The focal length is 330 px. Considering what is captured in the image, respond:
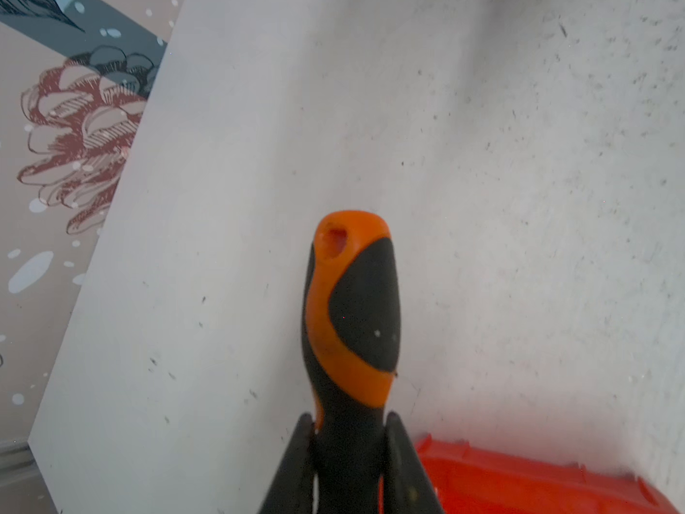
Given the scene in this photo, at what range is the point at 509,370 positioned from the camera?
0.650 feet

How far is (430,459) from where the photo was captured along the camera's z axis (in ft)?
0.52

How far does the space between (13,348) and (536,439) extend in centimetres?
65.5

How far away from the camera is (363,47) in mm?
285

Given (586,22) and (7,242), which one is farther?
(7,242)

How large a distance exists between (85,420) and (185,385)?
200 mm

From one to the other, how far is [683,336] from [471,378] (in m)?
0.11

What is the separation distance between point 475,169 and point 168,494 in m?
0.39

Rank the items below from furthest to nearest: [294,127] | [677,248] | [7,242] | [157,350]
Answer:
[7,242], [157,350], [294,127], [677,248]

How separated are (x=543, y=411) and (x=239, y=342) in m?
0.24

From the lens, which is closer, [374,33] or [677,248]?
[677,248]

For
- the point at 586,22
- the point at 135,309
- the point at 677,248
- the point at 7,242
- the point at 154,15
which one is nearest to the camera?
the point at 677,248

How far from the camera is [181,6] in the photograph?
1.624 feet

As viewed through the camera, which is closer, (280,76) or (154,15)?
(280,76)

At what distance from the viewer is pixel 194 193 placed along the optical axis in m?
0.38

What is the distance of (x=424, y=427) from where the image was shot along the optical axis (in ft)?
0.72

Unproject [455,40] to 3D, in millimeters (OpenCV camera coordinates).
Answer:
(87, -155, 242)

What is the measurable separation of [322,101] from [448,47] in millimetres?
117

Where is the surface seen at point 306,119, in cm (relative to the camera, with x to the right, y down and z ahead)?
(-3.4, -12.3, 30.8)

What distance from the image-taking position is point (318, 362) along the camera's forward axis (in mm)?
78

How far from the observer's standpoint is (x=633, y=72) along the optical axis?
18.4 cm

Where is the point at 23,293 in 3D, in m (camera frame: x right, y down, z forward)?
(-0.452, 0.048, 0.471)

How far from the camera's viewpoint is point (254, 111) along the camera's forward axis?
34.8 cm
